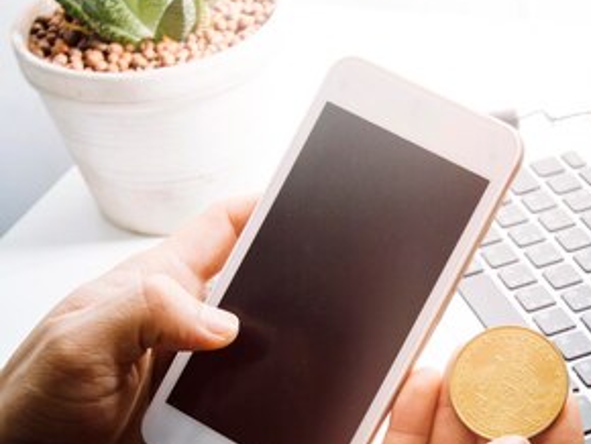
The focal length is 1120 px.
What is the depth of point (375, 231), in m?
0.418
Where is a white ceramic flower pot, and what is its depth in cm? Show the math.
Position in the image: (162, 127)
Opposite edges: (51, 117), (276, 137)
Size in pixels = √((276 − 51)² + (137 − 117)²) = 226 px
Physical size ≈ 10.3 cm
Depth = focal length × physical size ÷ size in pixels = 1120 × 10.3 ÷ 226 = 51.0 cm
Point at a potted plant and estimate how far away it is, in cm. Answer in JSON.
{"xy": [147, 31], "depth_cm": 50.9}
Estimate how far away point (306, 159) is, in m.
0.432
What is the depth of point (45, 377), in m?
0.407
